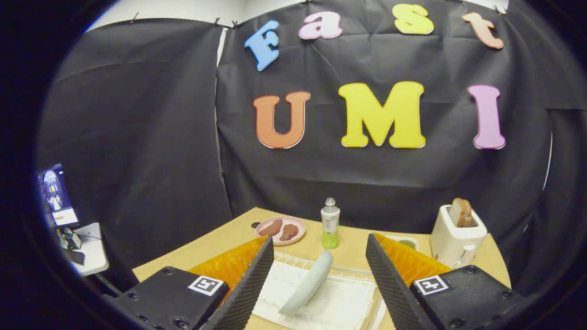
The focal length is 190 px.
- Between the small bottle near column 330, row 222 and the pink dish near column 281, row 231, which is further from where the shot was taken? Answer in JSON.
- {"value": "pink dish"}
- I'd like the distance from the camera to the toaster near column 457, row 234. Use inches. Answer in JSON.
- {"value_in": 13.0}
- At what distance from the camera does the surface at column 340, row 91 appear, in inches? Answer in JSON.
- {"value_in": 28.2}
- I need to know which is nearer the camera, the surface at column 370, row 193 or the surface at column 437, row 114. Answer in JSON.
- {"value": "surface at column 437, row 114"}
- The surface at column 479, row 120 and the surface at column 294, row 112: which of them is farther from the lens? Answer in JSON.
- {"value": "surface at column 294, row 112"}
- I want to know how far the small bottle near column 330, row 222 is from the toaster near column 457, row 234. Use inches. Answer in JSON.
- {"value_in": 15.7}
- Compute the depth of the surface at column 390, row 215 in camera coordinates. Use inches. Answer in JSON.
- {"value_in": 28.3}
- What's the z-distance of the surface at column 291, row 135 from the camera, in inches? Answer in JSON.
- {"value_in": 34.1}
